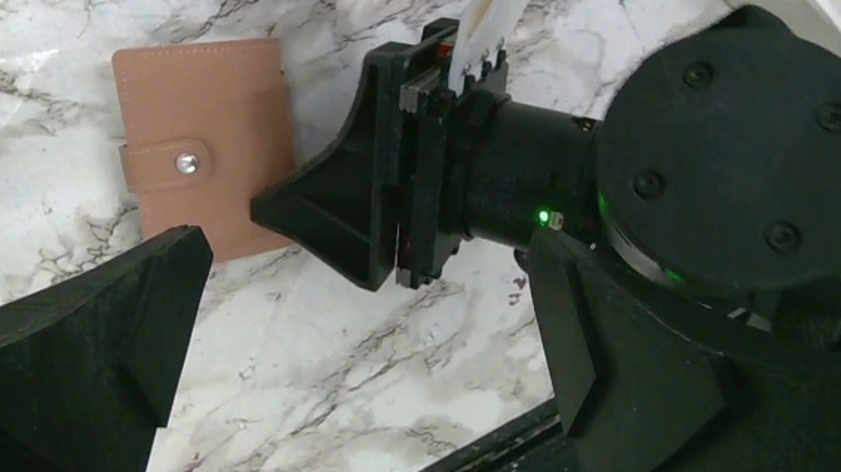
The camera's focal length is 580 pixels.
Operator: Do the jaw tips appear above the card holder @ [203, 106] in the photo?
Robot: No.
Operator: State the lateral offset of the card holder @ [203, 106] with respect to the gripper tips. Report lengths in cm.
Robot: The lateral shift required before the jaws line up with the card holder is 8.0cm left.
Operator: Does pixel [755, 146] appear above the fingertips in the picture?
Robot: Yes.
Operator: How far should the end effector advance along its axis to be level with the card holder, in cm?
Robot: Only counting the approach direction, the card holder is forward of the fingertip plane by 11.3cm.
